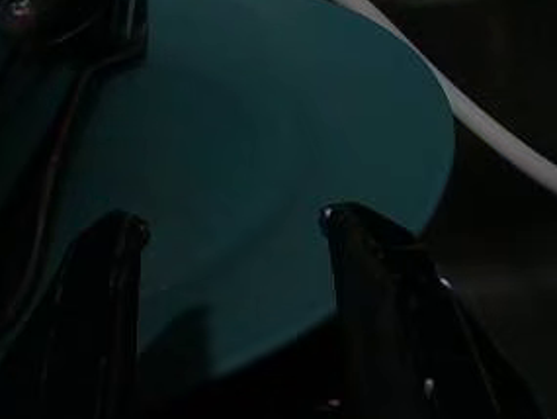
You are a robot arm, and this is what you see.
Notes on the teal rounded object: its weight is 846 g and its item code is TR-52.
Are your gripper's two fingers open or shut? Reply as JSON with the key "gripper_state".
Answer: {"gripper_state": "open"}
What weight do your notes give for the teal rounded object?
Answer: 846 g
I'd like to know the distance between the point at (530,20) and the point at (356,93). In metres, please. Answer in a sentence.
Answer: From the point at (530,20) to the point at (356,93) it is 0.257 m.
Measure the straight-line distance from the point at (387,89) to the spot at (36,38). In metres, please. Answer in a sentence.
Answer: The vector from the point at (387,89) to the spot at (36,38) has a length of 0.120 m.
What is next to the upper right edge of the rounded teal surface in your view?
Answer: A long white strip
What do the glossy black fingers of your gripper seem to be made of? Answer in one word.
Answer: Plastic
